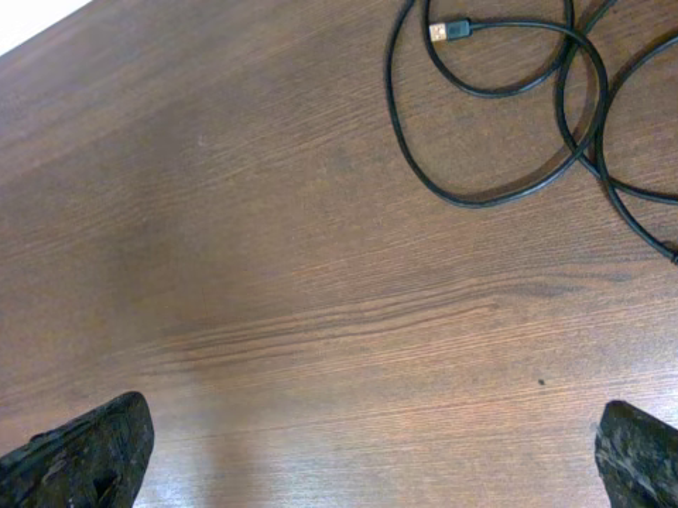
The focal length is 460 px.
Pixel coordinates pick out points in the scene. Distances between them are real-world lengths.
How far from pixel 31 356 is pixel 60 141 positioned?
10.15 inches

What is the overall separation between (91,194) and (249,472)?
1.138 ft

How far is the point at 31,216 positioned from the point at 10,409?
0.241 meters

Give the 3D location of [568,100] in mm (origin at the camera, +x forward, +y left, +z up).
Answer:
(334, -175, 117)

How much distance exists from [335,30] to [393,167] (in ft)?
0.449

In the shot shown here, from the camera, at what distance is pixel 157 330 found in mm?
501

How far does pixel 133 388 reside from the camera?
517mm

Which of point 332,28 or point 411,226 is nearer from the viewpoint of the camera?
point 411,226

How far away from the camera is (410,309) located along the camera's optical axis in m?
0.389

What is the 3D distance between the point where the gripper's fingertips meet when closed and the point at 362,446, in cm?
34.5

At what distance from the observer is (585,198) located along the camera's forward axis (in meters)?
0.331

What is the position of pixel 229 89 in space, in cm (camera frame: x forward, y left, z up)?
(45.7, 10.6, 16.1)

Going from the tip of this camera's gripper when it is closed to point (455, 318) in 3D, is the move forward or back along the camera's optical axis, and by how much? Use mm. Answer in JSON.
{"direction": "forward", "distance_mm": 279}

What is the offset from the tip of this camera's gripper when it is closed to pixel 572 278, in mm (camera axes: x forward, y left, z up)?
(242, -171, 16)

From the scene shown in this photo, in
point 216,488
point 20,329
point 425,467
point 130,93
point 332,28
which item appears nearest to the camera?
point 425,467

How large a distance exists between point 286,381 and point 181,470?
165 millimetres

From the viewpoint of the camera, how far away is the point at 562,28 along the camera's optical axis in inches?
12.91

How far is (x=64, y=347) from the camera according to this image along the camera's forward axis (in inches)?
21.95

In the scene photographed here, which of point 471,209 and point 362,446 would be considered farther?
point 362,446

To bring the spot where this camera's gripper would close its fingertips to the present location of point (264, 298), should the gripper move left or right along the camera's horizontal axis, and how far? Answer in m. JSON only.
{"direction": "left", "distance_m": 0.078}

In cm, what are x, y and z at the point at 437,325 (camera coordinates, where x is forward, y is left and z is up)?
(38.0, -8.3, -6.0)

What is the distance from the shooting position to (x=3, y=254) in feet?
1.956

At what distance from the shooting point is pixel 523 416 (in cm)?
35.3

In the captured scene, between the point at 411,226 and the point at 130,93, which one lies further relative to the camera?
the point at 130,93

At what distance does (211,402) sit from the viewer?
475 mm

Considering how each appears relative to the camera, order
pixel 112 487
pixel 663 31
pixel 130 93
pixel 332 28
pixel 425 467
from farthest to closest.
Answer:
pixel 130 93, pixel 332 28, pixel 425 467, pixel 663 31, pixel 112 487

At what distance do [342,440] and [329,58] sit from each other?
1.137ft
